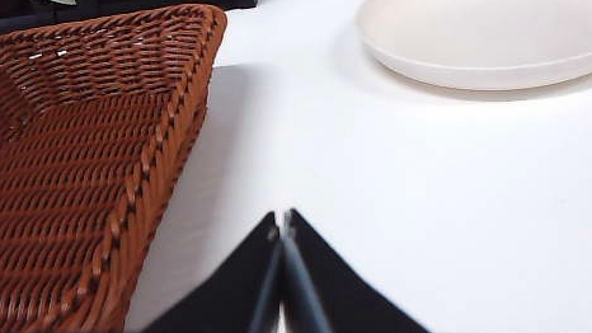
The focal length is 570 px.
The axial distance from the jaws to the white plate at (503, 20) is 34 cm.
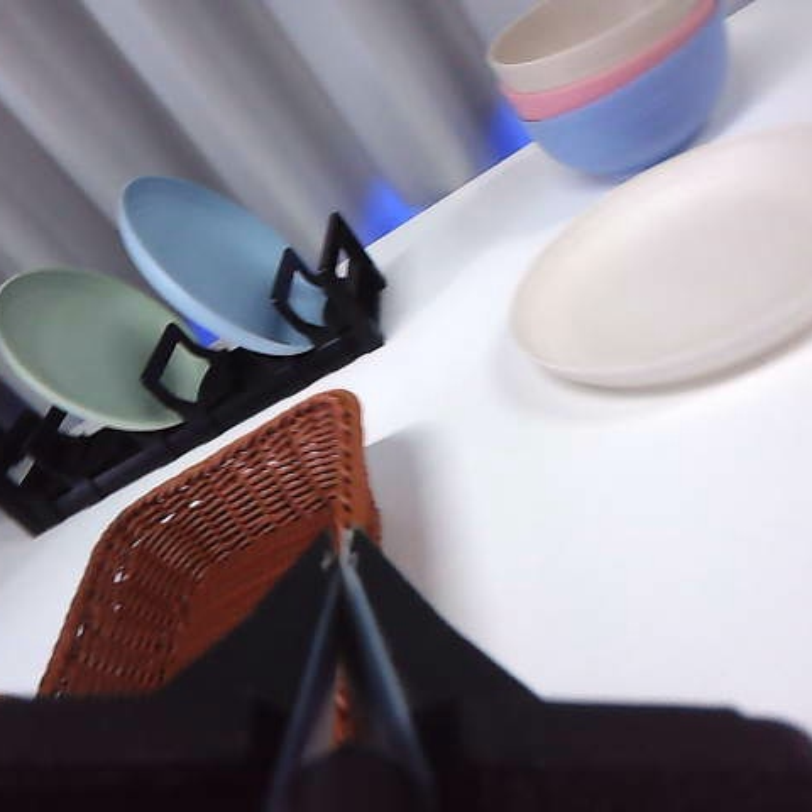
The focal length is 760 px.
The axial distance from the jaws to the white plate at (728, 246) is 33 cm.
